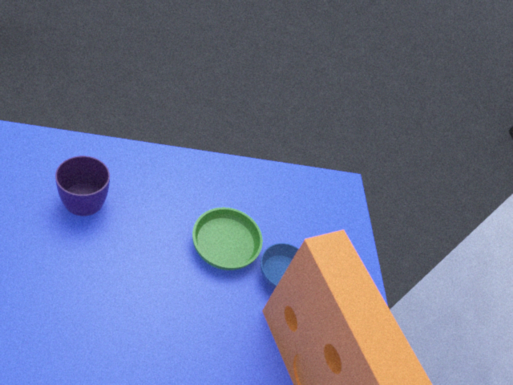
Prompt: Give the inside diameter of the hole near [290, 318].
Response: 2.8 cm

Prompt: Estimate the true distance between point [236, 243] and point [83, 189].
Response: 20.9 cm

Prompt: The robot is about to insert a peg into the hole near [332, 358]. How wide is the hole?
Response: 2.9 cm

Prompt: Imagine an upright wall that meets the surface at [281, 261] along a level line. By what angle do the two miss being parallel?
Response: 90 deg

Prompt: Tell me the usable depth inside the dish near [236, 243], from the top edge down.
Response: 1.4 cm

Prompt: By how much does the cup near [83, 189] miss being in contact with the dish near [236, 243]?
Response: 11.4 cm

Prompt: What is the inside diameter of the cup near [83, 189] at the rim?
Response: 5.9 cm

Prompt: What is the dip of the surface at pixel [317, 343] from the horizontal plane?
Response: 90 deg

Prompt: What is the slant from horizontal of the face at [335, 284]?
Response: 0 deg

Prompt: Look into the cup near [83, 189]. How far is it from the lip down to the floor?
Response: 4.6 cm

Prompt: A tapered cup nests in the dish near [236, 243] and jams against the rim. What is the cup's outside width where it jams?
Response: 8.5 cm

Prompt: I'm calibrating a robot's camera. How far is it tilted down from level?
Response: 49 deg

